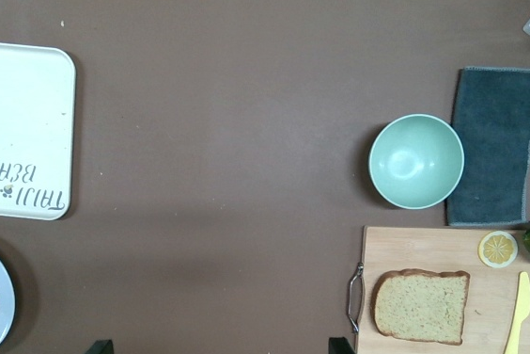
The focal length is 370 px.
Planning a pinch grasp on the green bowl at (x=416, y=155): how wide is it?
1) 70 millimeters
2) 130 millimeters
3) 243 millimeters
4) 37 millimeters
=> 2
